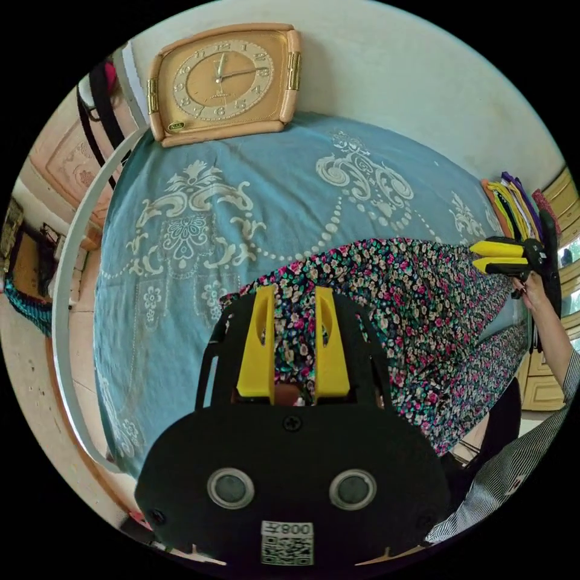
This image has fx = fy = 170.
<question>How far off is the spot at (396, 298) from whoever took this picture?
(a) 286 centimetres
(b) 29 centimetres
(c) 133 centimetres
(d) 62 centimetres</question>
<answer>(b)</answer>
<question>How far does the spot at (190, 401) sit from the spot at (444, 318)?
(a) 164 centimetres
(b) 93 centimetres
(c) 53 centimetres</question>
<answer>(c)</answer>
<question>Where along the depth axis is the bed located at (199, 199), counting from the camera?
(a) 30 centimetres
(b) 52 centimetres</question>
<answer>(a)</answer>
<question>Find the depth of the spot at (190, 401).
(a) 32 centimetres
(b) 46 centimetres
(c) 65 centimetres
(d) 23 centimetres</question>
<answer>(d)</answer>
